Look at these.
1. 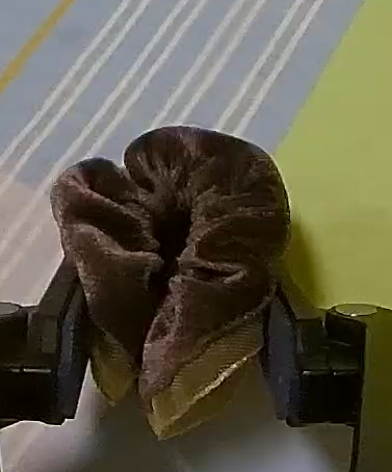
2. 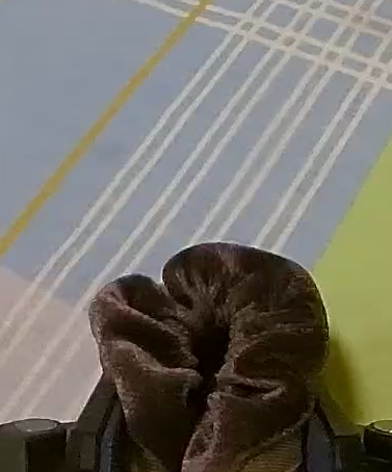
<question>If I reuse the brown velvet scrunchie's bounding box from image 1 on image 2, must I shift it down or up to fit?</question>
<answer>down</answer>
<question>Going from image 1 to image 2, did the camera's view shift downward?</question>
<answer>no</answer>
